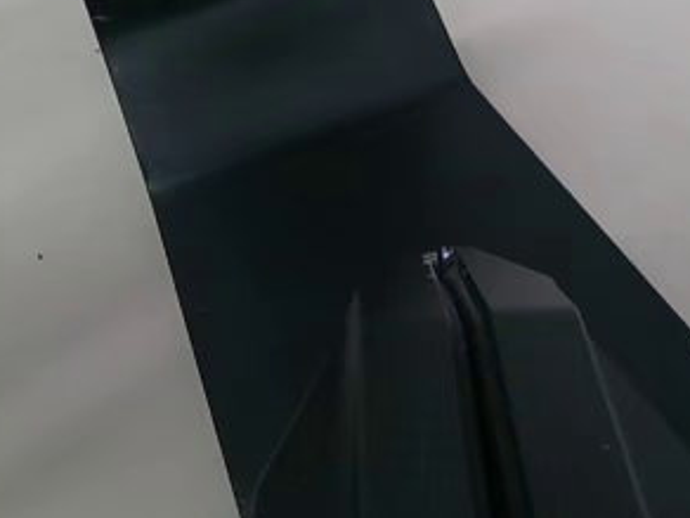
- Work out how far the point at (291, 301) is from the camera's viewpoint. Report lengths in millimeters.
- 114 millimeters
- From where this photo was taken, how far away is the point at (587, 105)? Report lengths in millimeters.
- 144 millimeters
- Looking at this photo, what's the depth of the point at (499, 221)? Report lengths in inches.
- 4.7 inches
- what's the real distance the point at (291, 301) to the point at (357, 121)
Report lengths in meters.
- 0.034 meters
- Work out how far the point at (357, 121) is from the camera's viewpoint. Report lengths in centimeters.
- 13.5 centimeters
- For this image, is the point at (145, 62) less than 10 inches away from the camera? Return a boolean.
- true
